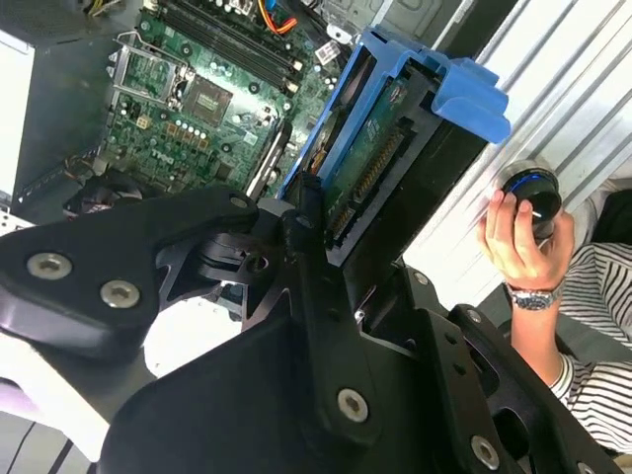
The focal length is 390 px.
How far does the camera sit from point (x=191, y=244)?
(1) 29.0 centimetres (2) 16.7 centimetres (3) 9.6 centimetres
3
Camera-to-point (x=118, y=118) range?
(1) 101.8 centimetres (2) 66.0 centimetres (3) 156.9 centimetres (4) 42.8 centimetres
4
Estimate the true distance between point (x=252, y=378) and point (x=217, y=306).
(1) 128.3 centimetres (2) 30.5 centimetres (3) 79.5 centimetres (4) 49.2 centimetres
2
Find the depth of point (x=565, y=381).
(1) 61.6 centimetres (2) 192.5 centimetres (3) 108.9 centimetres
1
Point (x=217, y=306) is how far from the camera?
(1) 21.9 centimetres (2) 36.0 centimetres
2
